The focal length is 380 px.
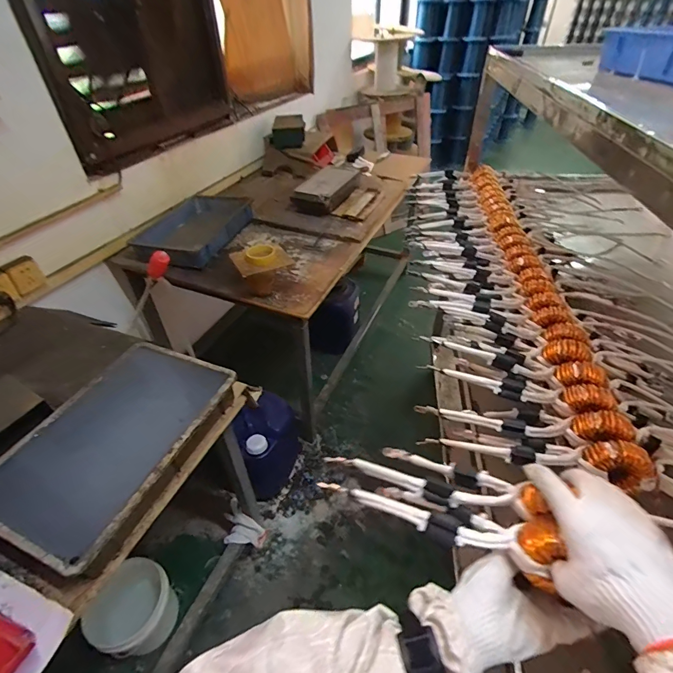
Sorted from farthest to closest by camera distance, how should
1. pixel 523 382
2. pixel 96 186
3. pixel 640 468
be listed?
pixel 96 186
pixel 523 382
pixel 640 468

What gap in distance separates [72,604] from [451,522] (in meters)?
0.63

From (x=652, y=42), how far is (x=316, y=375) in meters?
1.70

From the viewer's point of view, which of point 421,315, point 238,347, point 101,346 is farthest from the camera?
point 421,315

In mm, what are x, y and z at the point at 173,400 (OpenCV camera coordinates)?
(-390, 154, 922)

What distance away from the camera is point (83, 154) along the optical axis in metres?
1.23

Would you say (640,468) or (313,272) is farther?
(313,272)

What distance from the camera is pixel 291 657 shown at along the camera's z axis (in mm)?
329

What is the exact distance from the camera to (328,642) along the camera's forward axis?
1.101ft

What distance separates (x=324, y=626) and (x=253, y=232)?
1.45 metres

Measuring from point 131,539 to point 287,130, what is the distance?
199.0cm

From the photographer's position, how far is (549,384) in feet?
2.11

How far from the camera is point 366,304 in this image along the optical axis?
280.1cm

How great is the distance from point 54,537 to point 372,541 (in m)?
1.02

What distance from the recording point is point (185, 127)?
5.326 feet

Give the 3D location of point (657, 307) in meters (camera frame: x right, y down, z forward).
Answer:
(0.735, -0.066, 0.878)

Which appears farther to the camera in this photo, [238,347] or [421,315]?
[421,315]

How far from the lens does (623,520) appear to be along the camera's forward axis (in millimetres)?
345

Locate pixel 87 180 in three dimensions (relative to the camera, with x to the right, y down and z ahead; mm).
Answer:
(-826, -518, 1272)

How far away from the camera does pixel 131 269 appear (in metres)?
1.37

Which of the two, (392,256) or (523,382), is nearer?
(523,382)

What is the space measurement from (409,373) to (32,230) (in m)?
2.23

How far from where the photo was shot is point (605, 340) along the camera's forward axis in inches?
27.76
